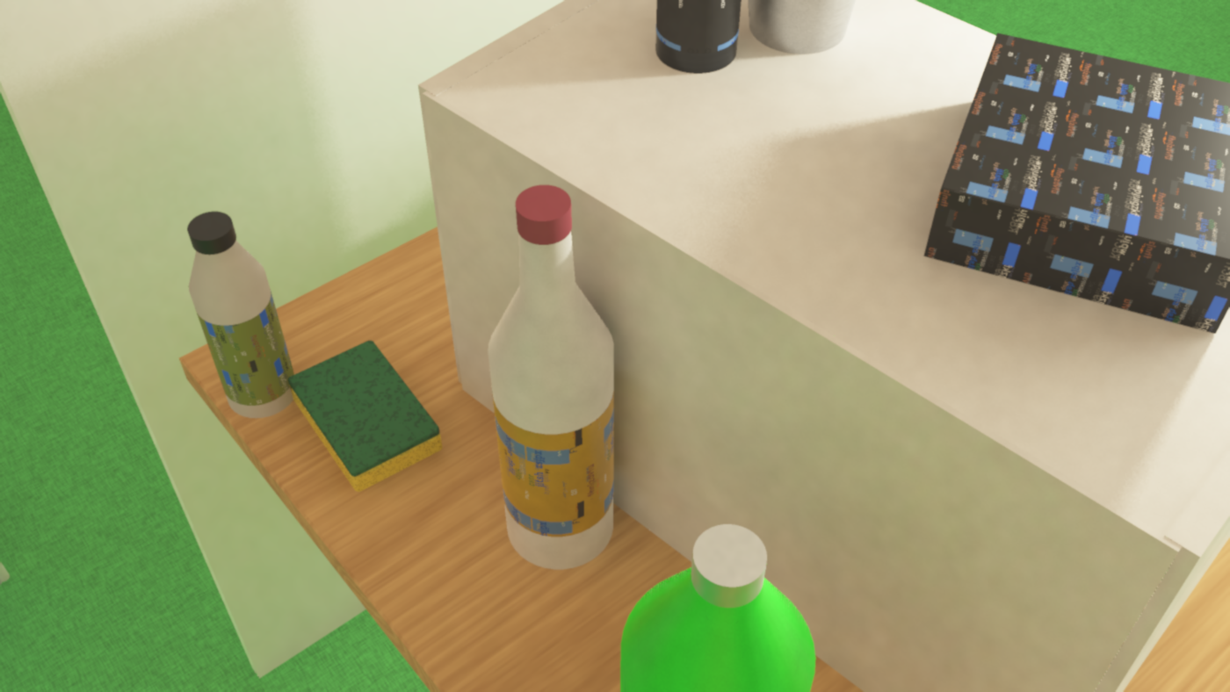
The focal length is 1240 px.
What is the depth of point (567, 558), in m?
0.852
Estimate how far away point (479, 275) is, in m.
0.847
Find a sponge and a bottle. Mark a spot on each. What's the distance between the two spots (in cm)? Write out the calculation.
Sponge: at (365, 414), depth ≈ 92.2 cm
Bottle: at (238, 319), depth ≈ 87.4 cm
Gap across the image ≈ 10.6 cm
Depth gap = 92.2 − 87.4 = 4.8 cm
Distance = √(gap across the image² + depth gap²) = √(10.6² + 4.8²) = 11.6 cm
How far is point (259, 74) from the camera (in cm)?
113.0
